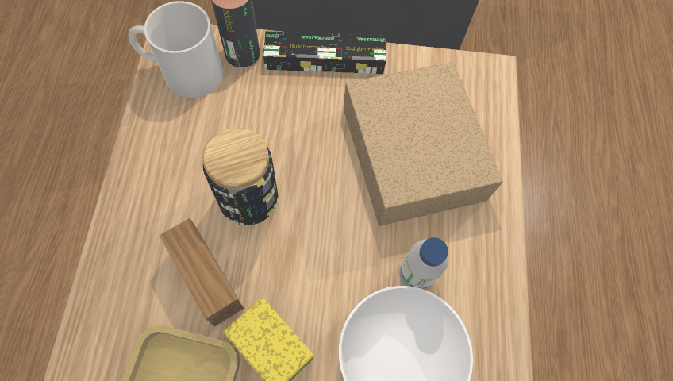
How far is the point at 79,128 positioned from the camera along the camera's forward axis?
142.3 cm

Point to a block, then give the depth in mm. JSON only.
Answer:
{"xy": [201, 272], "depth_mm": 598}

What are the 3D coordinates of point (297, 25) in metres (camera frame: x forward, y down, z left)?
(1.273, -0.408, 0.097)

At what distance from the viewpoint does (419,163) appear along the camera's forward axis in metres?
0.655

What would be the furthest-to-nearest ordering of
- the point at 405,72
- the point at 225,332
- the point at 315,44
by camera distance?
the point at 315,44 → the point at 405,72 → the point at 225,332

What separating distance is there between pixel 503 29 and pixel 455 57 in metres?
0.931

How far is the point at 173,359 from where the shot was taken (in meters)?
0.613

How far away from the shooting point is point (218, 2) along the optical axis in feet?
2.172

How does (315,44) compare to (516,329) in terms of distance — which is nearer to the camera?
(516,329)

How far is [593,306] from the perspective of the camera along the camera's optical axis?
1.287 meters

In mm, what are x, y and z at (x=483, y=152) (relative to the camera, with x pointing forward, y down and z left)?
(665, -49, -190)

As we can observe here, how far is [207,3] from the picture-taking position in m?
1.613

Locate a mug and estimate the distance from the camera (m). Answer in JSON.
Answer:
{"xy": [179, 34], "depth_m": 0.749}

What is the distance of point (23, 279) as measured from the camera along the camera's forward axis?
1.256 m

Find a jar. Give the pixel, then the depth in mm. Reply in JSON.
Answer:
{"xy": [240, 175], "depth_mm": 569}

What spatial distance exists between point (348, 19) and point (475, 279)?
2.585ft

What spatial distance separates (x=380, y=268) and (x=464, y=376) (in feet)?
0.538

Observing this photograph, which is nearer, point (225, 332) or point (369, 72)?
point (225, 332)

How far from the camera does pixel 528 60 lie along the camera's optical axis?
1.577 metres

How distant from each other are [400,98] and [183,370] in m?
0.438

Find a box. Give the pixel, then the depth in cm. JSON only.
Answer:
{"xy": [419, 143], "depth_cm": 66.7}
